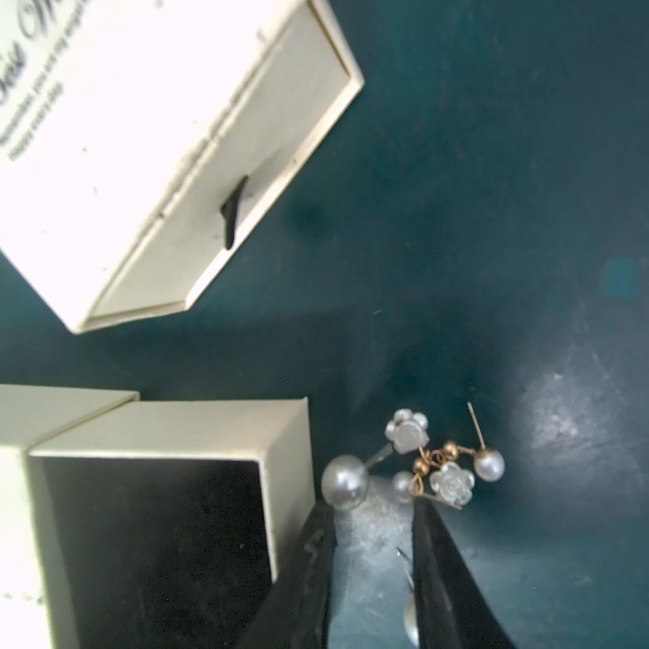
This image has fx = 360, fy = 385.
To get my fingers lined up with the earrings located at [431, 465], which way and how far do I move sideways?
1. right: 0.021 m 2. left: 0.021 m
=> 1.
What is the depth gap between the gripper fingertips and the earrings located at [431, 465], along the approach direction only (m)?
=> 0.014 m
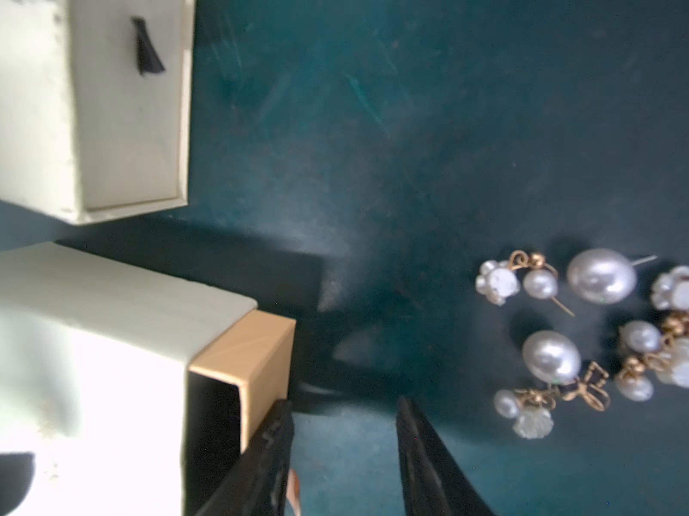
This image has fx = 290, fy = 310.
To get my fingers lined up with the earrings located at [640, 336], which way and how far do I move sideways?
1. left: 0.087 m 2. right: 0.087 m
=> 2.
